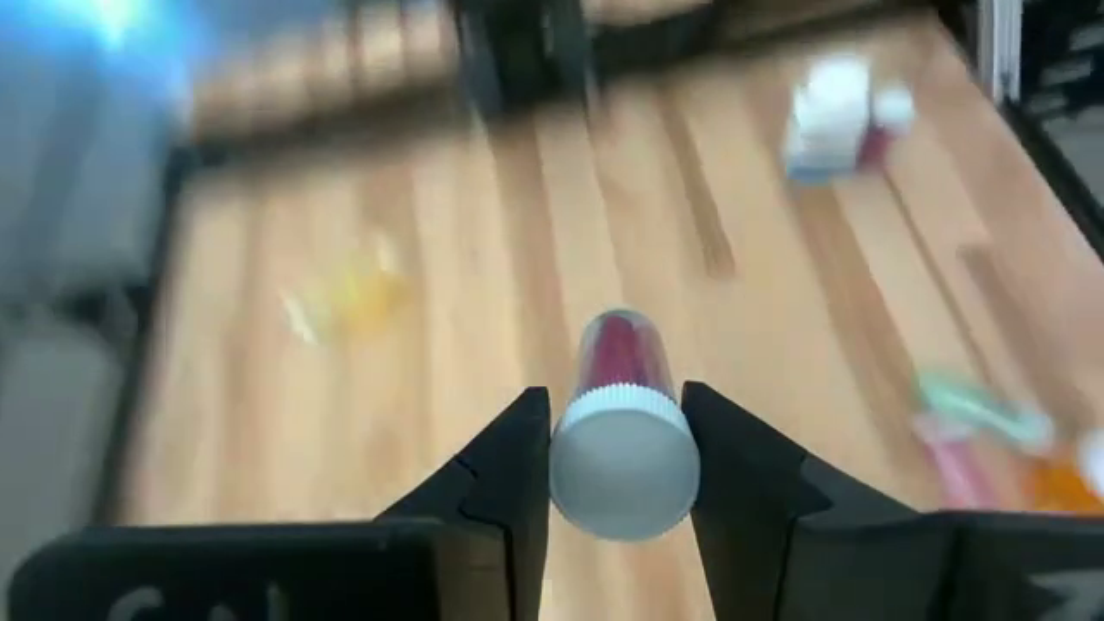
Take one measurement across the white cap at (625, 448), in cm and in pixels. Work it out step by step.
True size ≈ 2.5 cm
Opposite edges: (625, 385), (625, 540)
Size in pixels = 540 − 385 = 155 px
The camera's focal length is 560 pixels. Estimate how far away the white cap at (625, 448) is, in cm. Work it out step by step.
Depth = focal length × true size / size in pixels = 560 × 2.5 / 155 = 9.0 cm
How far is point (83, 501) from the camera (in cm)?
41.8
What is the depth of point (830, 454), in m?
0.350
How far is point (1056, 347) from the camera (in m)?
0.352
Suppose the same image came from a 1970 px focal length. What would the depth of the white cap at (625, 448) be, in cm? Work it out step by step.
Depth = focal length × true size / size in pixels = 1970 × 2.5 / 155 = 31.8 cm
